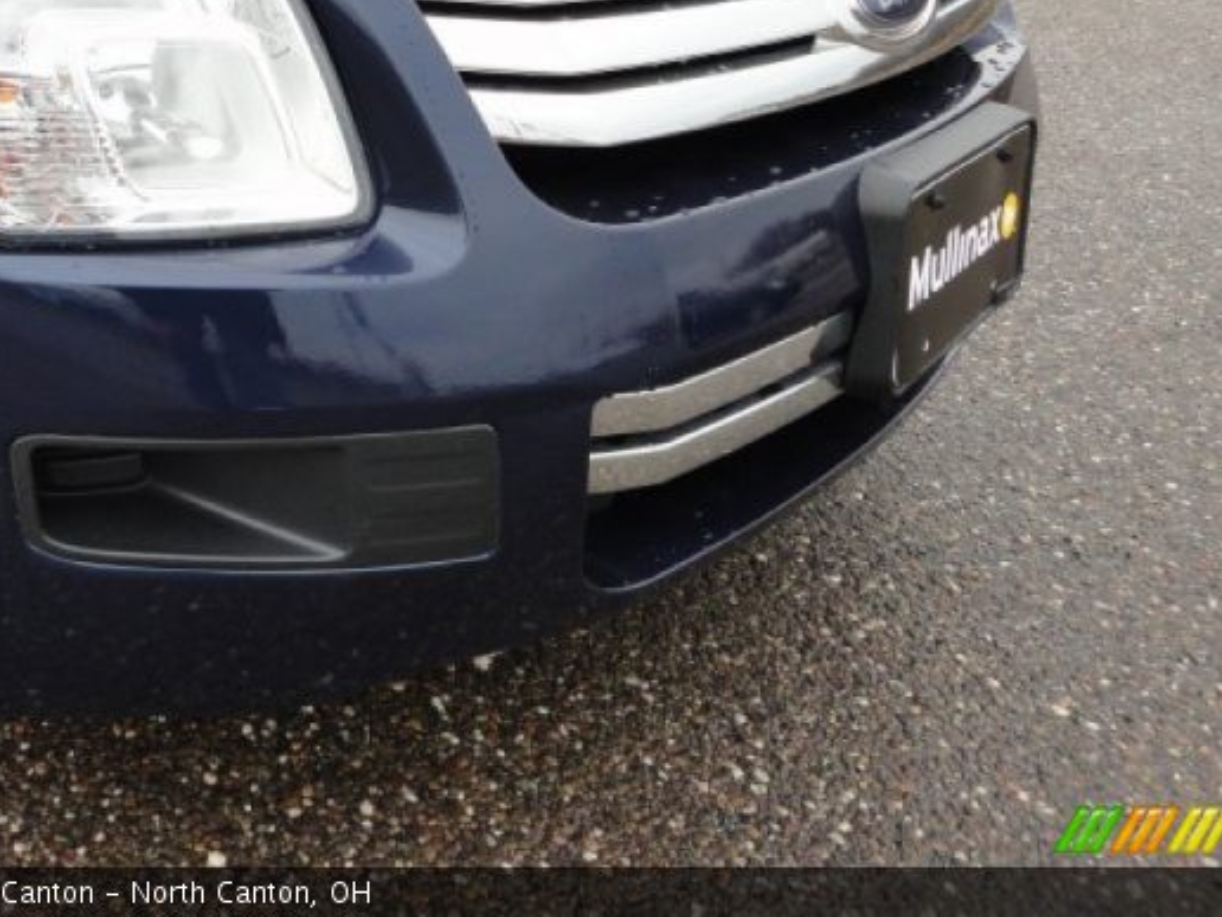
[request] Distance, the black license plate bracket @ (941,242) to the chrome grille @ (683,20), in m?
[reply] 0.30 metres
